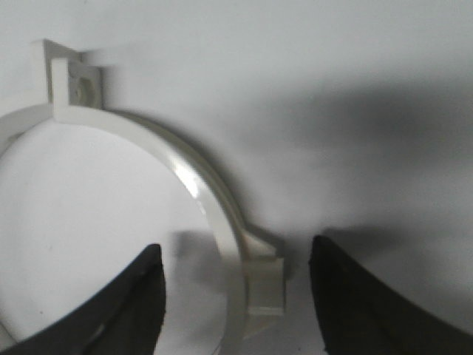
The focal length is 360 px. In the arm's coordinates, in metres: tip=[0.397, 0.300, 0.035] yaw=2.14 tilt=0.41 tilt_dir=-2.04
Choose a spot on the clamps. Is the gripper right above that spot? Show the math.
Clamps: at (200, 186)
Where the gripper would land: (243, 268)
Gap right in the image ~ -0.012 m
Gap up in the image ~ 0.027 m
Image right, in the arm's axes = (cos(yaw), sin(yaw)) = (cos(2.14), sin(2.14)) = (-0.539, 0.842)
Image up, in the arm's axes = (-sin(yaw), cos(yaw)) = (-0.842, -0.539)
Move = gap right * image right + gap up * image up = -0.012 * (-0.539, 0.842) + 0.027 * (-0.842, -0.539) = (-0.016, -0.025) m
Goal = tip + move = (0.397, 0.300) + (-0.016, -0.025) = (0.381, 0.275) m
Length of the move = sqrt((-0.016)**2 + (-0.025)**2) = 0.030 m
Lined up (within 0.02 m)? 0.030 >= 0.02, so no
